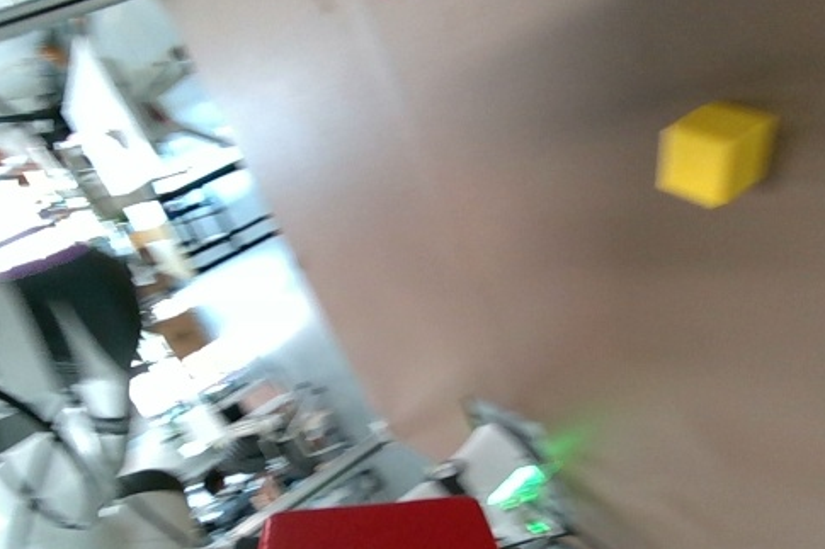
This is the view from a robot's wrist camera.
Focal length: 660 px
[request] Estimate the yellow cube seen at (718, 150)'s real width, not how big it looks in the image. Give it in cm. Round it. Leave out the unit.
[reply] 7
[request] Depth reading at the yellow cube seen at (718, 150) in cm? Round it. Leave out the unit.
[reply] 43
